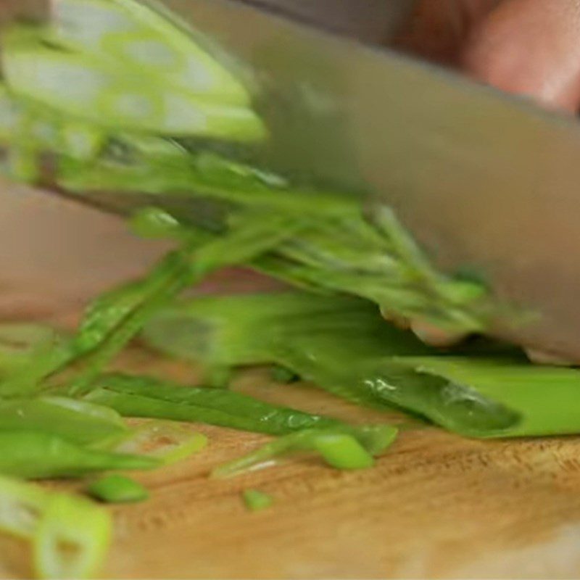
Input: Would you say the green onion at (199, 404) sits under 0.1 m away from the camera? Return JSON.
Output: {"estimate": false}
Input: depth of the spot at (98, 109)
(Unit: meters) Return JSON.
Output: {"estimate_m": 0.371}
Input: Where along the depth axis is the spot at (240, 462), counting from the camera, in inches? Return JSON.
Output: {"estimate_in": 13.4}
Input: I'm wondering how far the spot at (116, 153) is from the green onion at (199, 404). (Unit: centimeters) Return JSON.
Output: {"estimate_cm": 4.4}
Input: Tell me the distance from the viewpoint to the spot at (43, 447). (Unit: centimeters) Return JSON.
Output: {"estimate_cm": 33.1}
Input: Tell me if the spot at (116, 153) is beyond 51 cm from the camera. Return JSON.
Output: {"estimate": false}
